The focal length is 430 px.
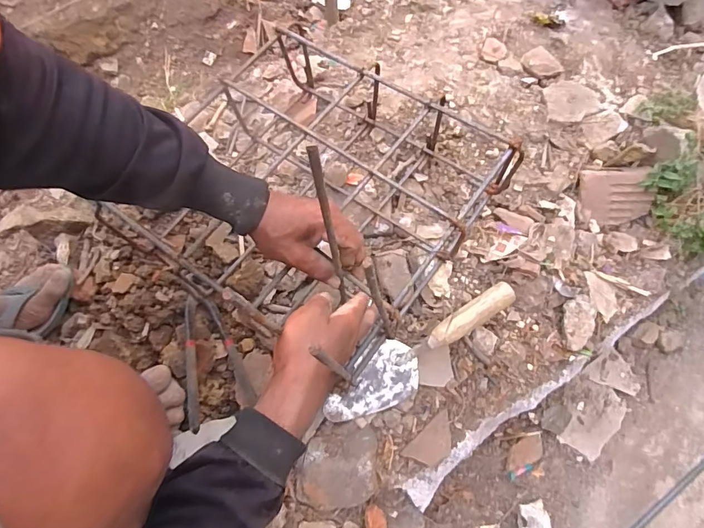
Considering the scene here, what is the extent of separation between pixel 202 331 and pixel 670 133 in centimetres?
78.8

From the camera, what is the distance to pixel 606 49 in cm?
78.3

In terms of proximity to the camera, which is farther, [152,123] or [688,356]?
[688,356]

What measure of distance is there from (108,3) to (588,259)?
1.177m

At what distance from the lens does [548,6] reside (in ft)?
2.674

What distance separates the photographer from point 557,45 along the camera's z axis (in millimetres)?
782

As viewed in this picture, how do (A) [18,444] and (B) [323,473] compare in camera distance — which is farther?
(B) [323,473]

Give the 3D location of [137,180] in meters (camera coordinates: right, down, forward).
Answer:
(-0.190, -0.074, 0.377)

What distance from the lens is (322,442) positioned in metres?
0.575

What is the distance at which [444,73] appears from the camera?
0.762 meters

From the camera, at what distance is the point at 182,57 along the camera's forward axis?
110.9 centimetres

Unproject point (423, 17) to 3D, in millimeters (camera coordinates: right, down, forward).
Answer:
(146, -503, 874)

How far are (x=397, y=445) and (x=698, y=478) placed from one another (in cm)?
51.0

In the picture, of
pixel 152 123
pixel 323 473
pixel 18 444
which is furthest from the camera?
pixel 323 473

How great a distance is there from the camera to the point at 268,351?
612 millimetres

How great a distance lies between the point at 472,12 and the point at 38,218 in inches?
34.10

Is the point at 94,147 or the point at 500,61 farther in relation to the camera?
the point at 500,61

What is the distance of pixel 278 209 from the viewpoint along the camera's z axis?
1.388 ft

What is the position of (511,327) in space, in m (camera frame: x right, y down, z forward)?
(0.238, 0.096, 0.642)

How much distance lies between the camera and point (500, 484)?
69.5 cm

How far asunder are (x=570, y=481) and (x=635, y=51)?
2.506 feet

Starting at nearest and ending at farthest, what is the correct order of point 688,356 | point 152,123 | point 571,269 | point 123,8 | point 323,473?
1. point 152,123
2. point 323,473
3. point 571,269
4. point 688,356
5. point 123,8

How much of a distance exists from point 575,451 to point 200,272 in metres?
0.664
